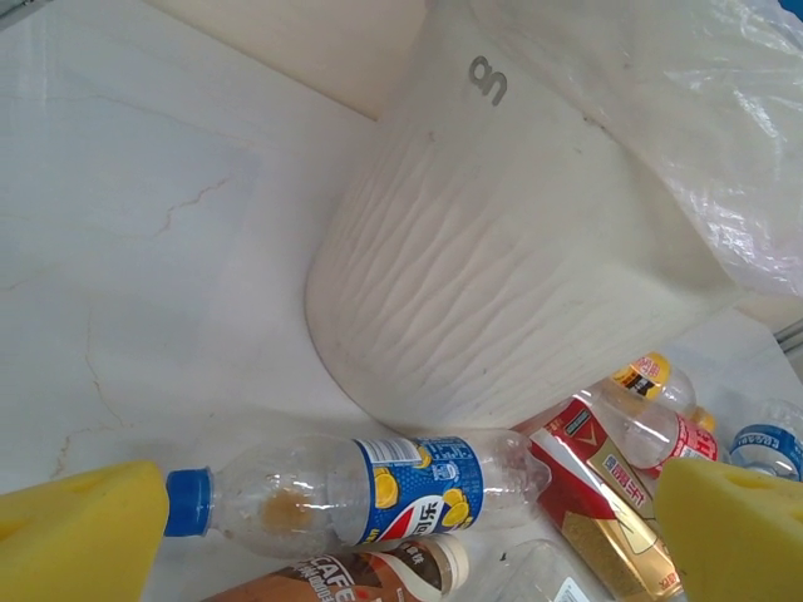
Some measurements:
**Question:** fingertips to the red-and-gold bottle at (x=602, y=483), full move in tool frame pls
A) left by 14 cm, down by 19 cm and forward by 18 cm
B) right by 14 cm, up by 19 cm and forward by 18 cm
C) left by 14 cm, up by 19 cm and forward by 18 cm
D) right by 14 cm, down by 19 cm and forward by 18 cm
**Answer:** D)

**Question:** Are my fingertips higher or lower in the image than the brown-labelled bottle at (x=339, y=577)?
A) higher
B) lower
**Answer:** A)

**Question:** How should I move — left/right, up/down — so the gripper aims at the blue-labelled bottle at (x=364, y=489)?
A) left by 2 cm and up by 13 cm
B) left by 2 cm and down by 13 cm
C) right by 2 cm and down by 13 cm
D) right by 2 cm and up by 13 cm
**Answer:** B)

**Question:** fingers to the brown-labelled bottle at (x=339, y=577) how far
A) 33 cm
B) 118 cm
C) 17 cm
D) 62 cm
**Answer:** C)

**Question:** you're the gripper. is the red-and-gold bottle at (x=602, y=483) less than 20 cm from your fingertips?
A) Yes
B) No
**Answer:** B)

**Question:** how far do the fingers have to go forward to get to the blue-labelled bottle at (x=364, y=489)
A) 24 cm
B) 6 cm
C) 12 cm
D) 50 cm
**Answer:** C)

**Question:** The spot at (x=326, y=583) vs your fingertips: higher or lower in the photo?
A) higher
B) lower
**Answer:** B)

